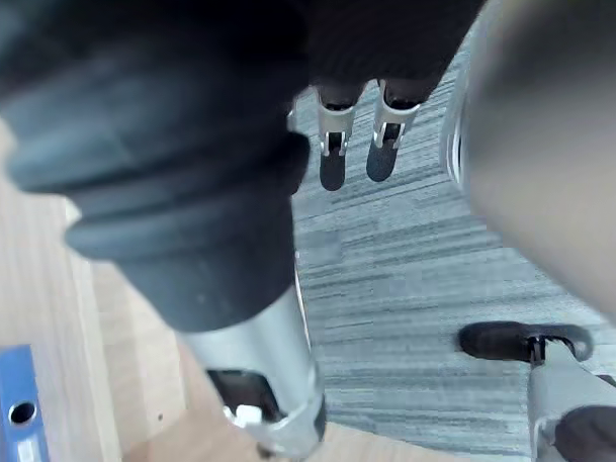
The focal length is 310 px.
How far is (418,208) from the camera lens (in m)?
0.603

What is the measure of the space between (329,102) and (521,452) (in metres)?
0.703

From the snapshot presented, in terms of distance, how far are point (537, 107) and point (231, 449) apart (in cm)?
69.0

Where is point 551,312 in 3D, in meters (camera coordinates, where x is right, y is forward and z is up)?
(0.404, 0.513, -0.137)

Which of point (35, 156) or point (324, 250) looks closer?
point (35, 156)

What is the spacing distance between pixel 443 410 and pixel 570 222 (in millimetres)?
621

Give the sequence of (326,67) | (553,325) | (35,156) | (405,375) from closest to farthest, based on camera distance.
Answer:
1. (35,156)
2. (326,67)
3. (553,325)
4. (405,375)

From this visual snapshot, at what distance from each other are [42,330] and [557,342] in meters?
0.721

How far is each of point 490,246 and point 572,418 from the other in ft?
1.084

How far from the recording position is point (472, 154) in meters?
0.134

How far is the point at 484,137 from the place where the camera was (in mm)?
123

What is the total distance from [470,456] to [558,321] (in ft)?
0.966

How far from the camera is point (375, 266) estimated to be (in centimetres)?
63.7

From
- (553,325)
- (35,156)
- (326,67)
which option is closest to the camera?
(35,156)

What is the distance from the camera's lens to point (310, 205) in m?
0.701

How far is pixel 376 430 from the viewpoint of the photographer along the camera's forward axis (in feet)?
2.070

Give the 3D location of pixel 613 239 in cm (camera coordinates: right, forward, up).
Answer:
(8.6, 8.8, -0.2)

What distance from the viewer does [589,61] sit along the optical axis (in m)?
0.081

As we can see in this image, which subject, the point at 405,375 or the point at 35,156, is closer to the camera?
the point at 35,156

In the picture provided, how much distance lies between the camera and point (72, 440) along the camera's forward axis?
328mm

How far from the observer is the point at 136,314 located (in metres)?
0.683

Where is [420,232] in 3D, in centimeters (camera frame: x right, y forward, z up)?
(21.6, 60.1, -0.2)

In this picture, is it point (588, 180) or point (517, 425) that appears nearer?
point (588, 180)
